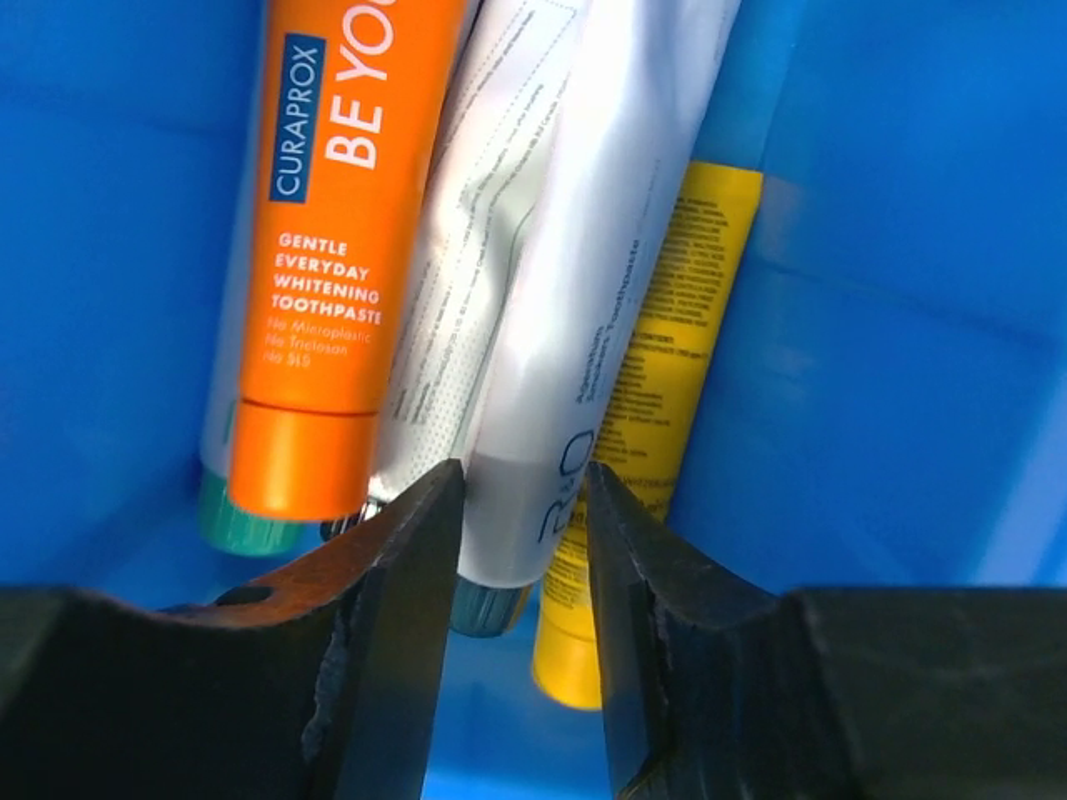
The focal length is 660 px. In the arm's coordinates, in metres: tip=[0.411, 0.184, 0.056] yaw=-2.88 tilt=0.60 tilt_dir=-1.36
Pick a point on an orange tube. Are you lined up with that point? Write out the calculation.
Orange tube: pixel (357, 67)
Spot straight below the gripper: (522, 477)
Error right in the image ≈ -0.030 m
Error up in the image ≈ 0.086 m
Image right, in the arm's axes = (cos(yaw), sin(yaw)) = (cos(-2.88), sin(-2.88)) = (-0.966, -0.259)
Image up, in the arm's axes = (-sin(yaw), cos(yaw)) = (0.259, -0.966)
Move = error right · image right + error up · image up = -0.030 · (-0.966, -0.259) + 0.086 · (0.259, -0.966) = (0.051, -0.075) m
Target = tip + move = (0.411, 0.184) + (0.051, -0.075) = (0.462, 0.109) m
Length of the move = √(0.051² + (-0.075)²) = 0.091 m
Lined up (within 0.02 m)? 0.091 ≥ 0.02, so no
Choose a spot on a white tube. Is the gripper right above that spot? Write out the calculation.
White tube: pixel (651, 54)
Spot straight below the gripper: (522, 477)
Error right in the image ≈ 0.024 m
Error up in the image ≈ 0.086 m
Image right, in the arm's axes = (cos(yaw), sin(yaw)) = (cos(-2.88), sin(-2.88)) = (-0.966, -0.259)
Image up, in the arm's axes = (-sin(yaw), cos(yaw)) = (0.259, -0.966)
Move = error right · image right + error up · image up = 0.024 · (-0.966, -0.259) + 0.086 · (0.259, -0.966) = (-0.001, -0.089) m
Target = tip + move = (0.411, 0.184) + (-0.001, -0.089) = (0.410, 0.095) m
Length of the move = √((-0.001)² + (-0.089)²) = 0.089 m
Lined up (within 0.02 m)? 0.089 ≥ 0.02, so no
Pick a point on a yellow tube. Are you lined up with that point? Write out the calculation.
Yellow tube: pixel (669, 357)
Spot straight below the gripper: (522, 477)
Error right in the image ≈ 0.036 m
Error up in the image ≈ 0.023 m
Image right, in the arm's axes = (cos(yaw), sin(yaw)) = (cos(-2.88), sin(-2.88)) = (-0.966, -0.259)
Image up, in the arm's axes = (-sin(yaw), cos(yaw)) = (0.259, -0.966)
Move = error right · image right + error up · image up = 0.036 · (-0.966, -0.259) + 0.023 · (0.259, -0.966) = (-0.029, -0.032) m
Target = tip + move = (0.411, 0.184) + (-0.029, -0.032) = (0.382, 0.152) m
Length of the move = √((-0.029)² + (-0.032)²) = 0.043 m
Lined up (within 0.02 m)? 0.043 ≥ 0.02, so no
